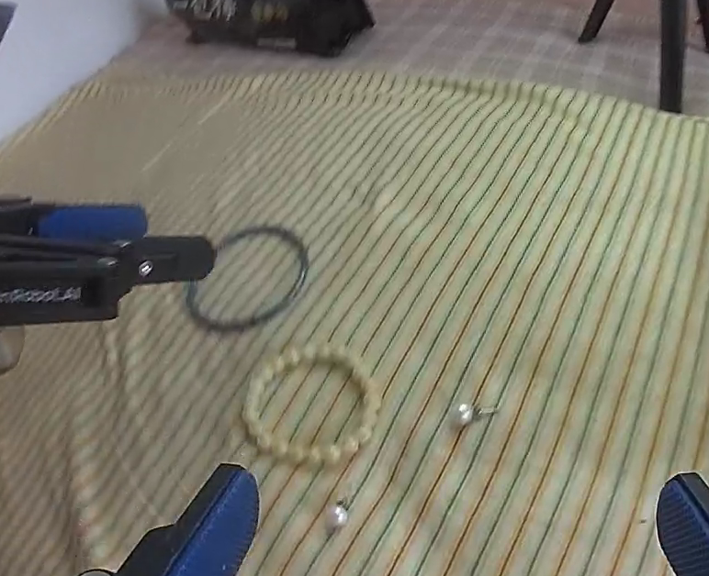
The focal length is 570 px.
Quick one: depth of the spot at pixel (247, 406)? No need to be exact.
~24 cm.
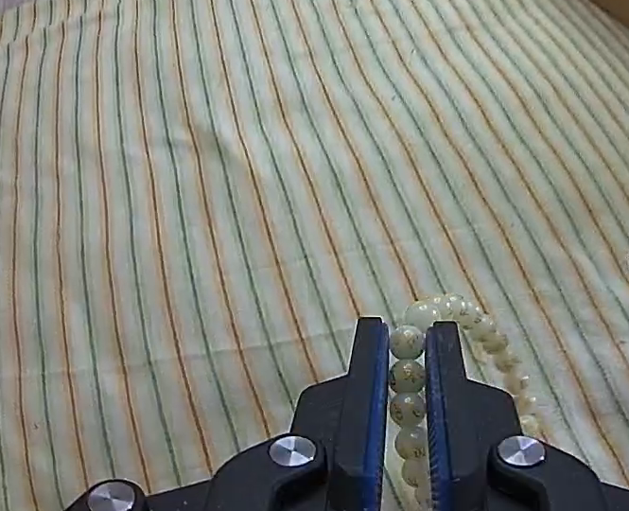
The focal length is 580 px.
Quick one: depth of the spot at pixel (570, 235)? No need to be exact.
~19 cm.
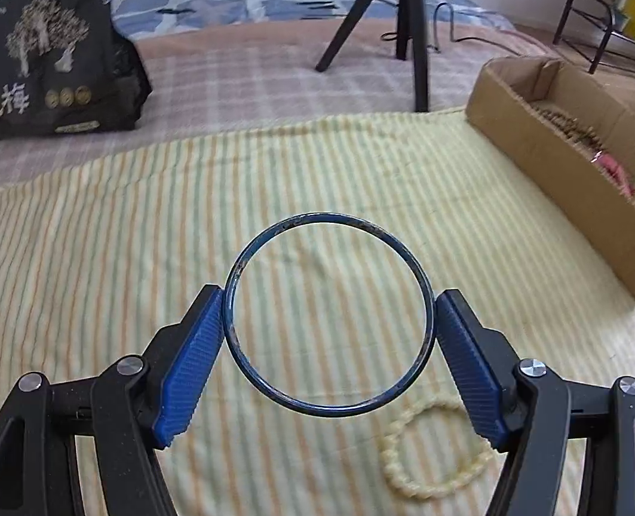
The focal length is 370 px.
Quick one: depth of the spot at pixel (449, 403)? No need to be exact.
~18 cm.
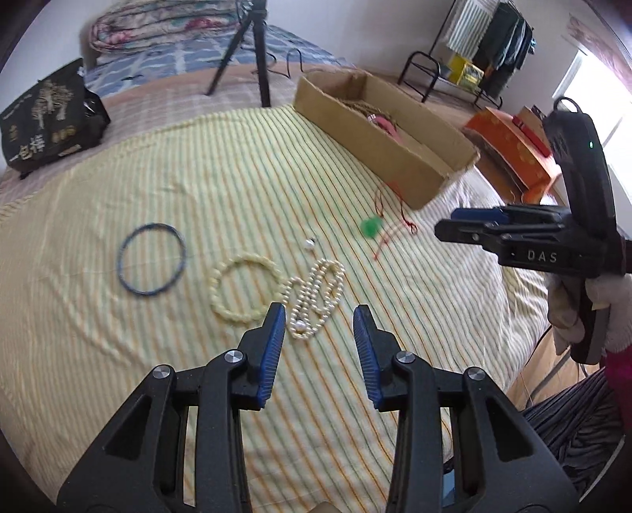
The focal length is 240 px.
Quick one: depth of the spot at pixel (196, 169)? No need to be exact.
~24 cm.
